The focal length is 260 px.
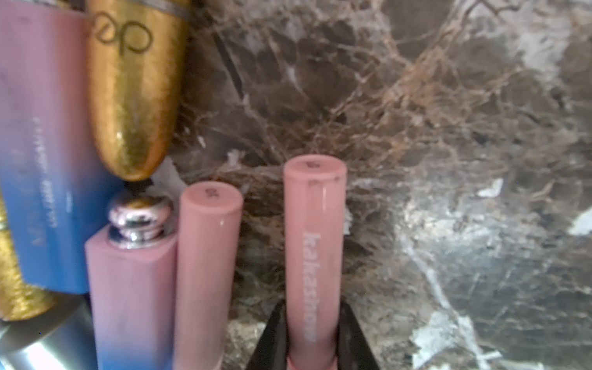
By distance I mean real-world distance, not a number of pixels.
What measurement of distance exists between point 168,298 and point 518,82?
0.111 m

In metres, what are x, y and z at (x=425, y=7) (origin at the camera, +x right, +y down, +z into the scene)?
(0.031, -0.040, 0.059)

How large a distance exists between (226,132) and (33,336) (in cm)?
8.6

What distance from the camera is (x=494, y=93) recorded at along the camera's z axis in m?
0.064

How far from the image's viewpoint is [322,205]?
65 millimetres

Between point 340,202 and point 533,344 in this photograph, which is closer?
point 340,202

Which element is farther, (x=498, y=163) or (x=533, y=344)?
(x=533, y=344)

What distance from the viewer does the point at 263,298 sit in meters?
0.099

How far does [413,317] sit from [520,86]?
0.251 feet

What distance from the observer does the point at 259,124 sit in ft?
0.247

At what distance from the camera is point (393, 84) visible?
67mm

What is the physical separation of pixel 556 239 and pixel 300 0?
0.100 metres

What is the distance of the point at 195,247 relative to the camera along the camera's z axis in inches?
2.89

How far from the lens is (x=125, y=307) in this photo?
7.9cm

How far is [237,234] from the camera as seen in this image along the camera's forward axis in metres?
0.077

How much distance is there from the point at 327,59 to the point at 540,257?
0.088m

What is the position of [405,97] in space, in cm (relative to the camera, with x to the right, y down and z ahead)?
(2.9, -2.2, 6.8)

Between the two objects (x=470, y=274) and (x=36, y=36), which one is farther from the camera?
(x=470, y=274)

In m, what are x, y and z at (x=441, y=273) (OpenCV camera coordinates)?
(0.049, 0.027, 0.087)

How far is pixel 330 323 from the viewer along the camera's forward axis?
0.259ft

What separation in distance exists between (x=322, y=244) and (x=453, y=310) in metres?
0.060
